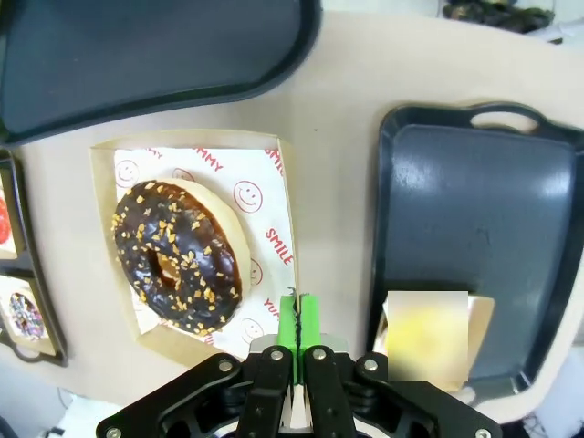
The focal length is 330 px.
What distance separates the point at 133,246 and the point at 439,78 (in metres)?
0.318

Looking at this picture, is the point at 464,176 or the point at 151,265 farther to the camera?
the point at 464,176

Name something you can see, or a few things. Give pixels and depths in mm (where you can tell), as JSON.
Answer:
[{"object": "chocolate donut", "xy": [179, 256], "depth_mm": 162}, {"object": "open cardboard box", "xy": [275, 155]}]

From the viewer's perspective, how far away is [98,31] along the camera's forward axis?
0.307m

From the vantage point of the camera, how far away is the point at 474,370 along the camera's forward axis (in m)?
0.394

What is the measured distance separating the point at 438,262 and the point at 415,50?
0.232 meters

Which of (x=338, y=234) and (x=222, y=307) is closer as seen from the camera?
(x=222, y=307)

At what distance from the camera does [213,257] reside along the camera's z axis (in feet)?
0.511

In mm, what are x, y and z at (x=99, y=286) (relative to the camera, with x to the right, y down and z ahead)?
(-276, 86, 413)

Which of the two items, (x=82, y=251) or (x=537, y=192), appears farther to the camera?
(x=82, y=251)

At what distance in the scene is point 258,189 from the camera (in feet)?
0.504

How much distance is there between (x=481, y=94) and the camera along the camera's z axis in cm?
29.5

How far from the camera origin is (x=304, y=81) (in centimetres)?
31.2

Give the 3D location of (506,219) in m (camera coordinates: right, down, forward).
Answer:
(0.248, -0.008, 0.327)

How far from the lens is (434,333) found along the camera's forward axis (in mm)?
345

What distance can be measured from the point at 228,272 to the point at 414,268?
25.9cm

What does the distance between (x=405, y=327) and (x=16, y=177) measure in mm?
551

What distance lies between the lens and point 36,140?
0.353 m
